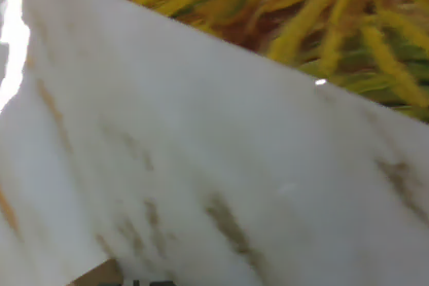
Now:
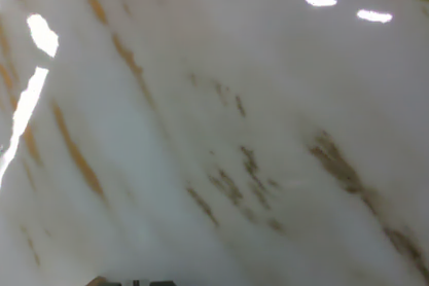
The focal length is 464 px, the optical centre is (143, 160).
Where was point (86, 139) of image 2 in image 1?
[7, 178]
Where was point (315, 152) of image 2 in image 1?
[210, 212]
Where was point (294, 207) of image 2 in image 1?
[189, 261]
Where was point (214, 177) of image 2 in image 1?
[120, 226]
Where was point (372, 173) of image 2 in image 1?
[260, 237]
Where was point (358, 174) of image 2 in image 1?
[247, 236]
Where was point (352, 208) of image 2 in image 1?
[239, 267]
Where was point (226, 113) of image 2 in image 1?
[135, 167]
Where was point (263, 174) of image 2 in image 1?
[164, 228]
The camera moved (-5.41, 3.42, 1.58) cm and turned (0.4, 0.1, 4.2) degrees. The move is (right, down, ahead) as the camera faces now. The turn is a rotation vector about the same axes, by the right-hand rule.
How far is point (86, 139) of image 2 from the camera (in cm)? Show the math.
Match in image 1: (7, 178)
Lens distortion: small
Without the rotation = (7, 178) rotated by (-0.4, -0.1, -4.2) degrees = (8, 191)
Disparity in x = 8 - 86 = -78 px
Pixels from centre = 8 - 143 = -135 px
Depth = (focal length · move right - pixels from centre · move ahead) / disparity = (464 · (-5.41) - (-135) · 1.58) / (-78) = (-2510.24 - (-213.3)) / (-78) = -2296.94 / (-78) = 29.4 cm
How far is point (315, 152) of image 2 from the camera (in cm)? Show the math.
Match in image 1: (210, 212)
Lens distortion: small
Without the rotation = (210, 212) rotated by (-0.4, -0.1, -4.2) degrees = (213, 210)
Disparity in x = 213 - 315 = -102 px
Pixels from centre = 213 - 143 = 70 px
Depth = (focal length · move right - pixels from centre · move ahead) / disparity = (464 · (-5.41) - 70 · 1.58) / (-102) = (-2510.24 - 110.6) / (-102) = -2620.84 / (-102) = 25.7 cm
